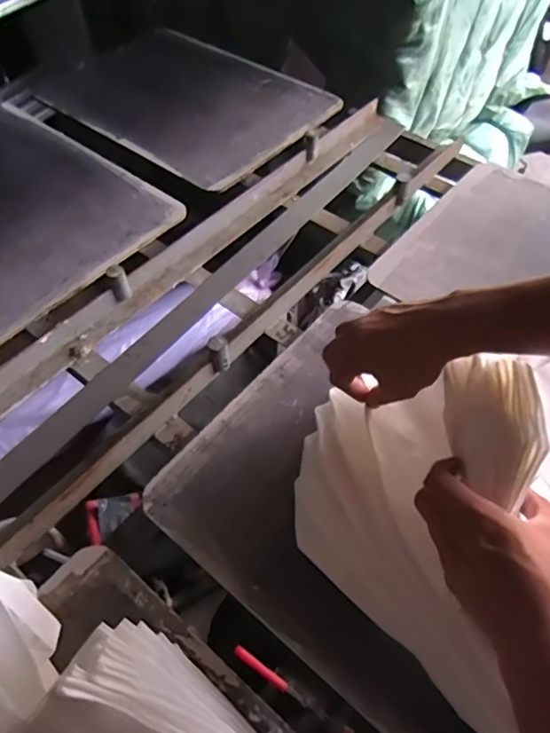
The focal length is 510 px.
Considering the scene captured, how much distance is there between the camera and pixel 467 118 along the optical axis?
1.608 m

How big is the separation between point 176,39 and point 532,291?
47.28 inches

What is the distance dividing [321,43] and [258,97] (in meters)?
0.357

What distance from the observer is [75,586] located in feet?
1.692

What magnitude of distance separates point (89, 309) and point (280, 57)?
107.0cm

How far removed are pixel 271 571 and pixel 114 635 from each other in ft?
0.539

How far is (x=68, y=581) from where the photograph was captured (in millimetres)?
517

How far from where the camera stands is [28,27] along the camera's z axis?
171.0 centimetres

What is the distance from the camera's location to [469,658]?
447mm

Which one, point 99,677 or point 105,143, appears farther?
point 105,143

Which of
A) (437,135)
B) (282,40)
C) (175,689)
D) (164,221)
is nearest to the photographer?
(175,689)

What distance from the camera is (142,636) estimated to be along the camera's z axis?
1.388 feet

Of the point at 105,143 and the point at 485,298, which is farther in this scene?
the point at 105,143

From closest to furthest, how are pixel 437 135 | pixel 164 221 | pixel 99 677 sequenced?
1. pixel 99 677
2. pixel 164 221
3. pixel 437 135

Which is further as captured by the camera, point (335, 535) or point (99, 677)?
point (335, 535)

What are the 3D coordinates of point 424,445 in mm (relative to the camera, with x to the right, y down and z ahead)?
(166, 87, 568)

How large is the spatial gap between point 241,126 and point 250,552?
82.6cm

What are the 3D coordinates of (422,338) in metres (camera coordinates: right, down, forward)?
(0.122, -0.023, 0.422)

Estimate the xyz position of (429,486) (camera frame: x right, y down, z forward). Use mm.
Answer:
(123, 96, 406)

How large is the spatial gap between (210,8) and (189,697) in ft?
5.606

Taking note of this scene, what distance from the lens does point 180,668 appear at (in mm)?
425

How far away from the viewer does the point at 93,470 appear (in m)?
0.575

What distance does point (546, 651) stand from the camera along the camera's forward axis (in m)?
0.327
